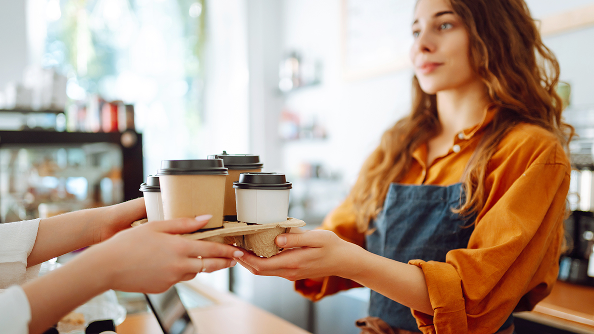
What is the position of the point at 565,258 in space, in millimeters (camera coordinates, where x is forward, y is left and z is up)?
(1357, -951, -325)

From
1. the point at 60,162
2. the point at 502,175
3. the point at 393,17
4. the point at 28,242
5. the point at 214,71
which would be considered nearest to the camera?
the point at 28,242

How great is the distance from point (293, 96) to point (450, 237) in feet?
8.20

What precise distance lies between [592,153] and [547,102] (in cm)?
58

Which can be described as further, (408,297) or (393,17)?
(393,17)

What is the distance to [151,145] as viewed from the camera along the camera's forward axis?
3.60 meters

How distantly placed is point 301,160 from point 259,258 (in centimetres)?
256

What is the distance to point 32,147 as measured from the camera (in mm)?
1843

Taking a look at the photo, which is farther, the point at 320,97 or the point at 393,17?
the point at 320,97

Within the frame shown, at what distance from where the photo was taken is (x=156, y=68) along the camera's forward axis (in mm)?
3570

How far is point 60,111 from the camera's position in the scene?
2.15m

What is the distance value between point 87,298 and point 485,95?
1051 mm

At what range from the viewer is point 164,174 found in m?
0.59

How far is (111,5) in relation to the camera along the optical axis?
134 inches

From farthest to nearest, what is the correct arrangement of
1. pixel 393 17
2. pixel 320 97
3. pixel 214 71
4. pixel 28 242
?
1. pixel 214 71
2. pixel 320 97
3. pixel 393 17
4. pixel 28 242

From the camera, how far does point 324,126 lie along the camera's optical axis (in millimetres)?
2951

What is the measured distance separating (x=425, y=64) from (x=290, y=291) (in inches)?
65.8

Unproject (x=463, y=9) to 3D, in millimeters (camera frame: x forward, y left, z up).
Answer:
(998, -434, 412)

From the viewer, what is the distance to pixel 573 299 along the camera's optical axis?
123 cm

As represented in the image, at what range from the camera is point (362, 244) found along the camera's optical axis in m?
1.22

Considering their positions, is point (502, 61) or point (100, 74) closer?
point (502, 61)

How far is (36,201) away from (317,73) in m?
2.03

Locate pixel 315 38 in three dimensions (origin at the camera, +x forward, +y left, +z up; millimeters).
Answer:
(3047, -144, 1025)
